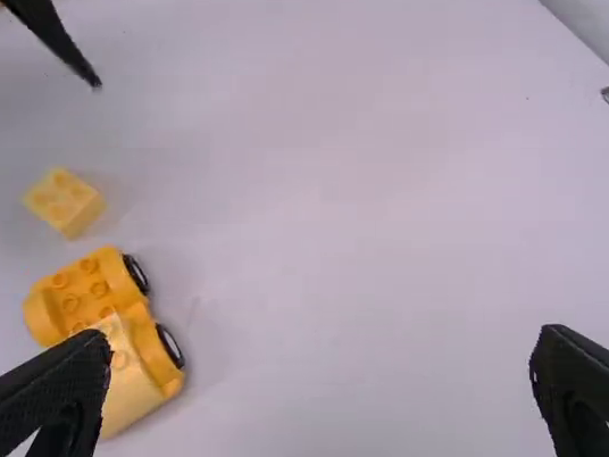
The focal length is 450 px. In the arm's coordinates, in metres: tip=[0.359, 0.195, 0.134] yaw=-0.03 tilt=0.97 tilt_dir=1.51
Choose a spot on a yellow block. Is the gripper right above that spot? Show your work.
Yellow block: pixel (61, 200)
Going straight down, the gripper lands at: (312, 408)
Gap right in the picture ≈ -0.155 m
Gap up in the picture ≈ 0.113 m
Picture right, in the arm's axes = (cos(yaw), sin(yaw)) = (cos(-0.03), sin(-0.03)) = (1.000, -0.030)
Picture up, in the arm's axes = (-sin(yaw), cos(yaw)) = (0.030, 1.000)
Move = gap right × picture right + gap up × picture up = -0.155 × (1.000, -0.030) + 0.113 × (0.030, 1.000) = (-0.152, 0.118) m
Target = tip + move = (0.359, 0.195) + (-0.152, 0.118) = (0.207, 0.313) m
Length of the move = √((-0.152)² + 0.118²) = 0.192 m
Lined up (within 0.02 m)? 0.192 ≥ 0.02, so no
